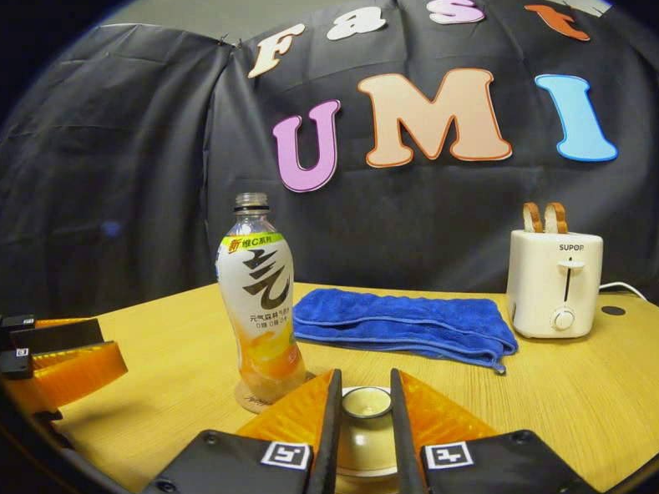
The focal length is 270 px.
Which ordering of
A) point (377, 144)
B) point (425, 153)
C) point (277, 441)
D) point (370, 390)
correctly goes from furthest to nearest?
point (377, 144)
point (425, 153)
point (370, 390)
point (277, 441)

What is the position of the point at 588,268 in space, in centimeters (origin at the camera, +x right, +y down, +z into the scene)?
(32.6, 2.6, 21.9)

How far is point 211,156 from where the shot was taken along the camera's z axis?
1.009m

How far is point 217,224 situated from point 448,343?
3.107ft

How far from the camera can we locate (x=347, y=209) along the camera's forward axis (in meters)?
0.732

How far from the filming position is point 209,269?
101.5cm

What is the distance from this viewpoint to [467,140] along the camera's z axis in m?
0.548

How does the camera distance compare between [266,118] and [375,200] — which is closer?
[375,200]

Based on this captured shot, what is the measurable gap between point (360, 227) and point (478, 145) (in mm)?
397

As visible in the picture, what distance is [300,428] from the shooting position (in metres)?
0.081

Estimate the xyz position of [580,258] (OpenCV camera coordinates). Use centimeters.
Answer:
(31.3, 1.1, 22.5)

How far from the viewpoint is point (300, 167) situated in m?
0.801

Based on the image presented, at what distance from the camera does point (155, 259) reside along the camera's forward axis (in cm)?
86.8

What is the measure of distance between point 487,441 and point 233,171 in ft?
3.505

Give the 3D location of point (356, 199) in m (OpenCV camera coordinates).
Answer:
(0.071, -0.147, 0.717)

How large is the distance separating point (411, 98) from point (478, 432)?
78.9 centimetres

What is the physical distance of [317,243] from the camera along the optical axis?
2.588 ft

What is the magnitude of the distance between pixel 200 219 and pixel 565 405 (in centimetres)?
118.6

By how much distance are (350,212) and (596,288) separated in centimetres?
61.5

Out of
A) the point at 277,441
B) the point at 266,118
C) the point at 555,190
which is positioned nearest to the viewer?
the point at 277,441

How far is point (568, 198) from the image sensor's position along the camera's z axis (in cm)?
41.4

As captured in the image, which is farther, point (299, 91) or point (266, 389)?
point (299, 91)

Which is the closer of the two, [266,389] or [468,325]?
[266,389]
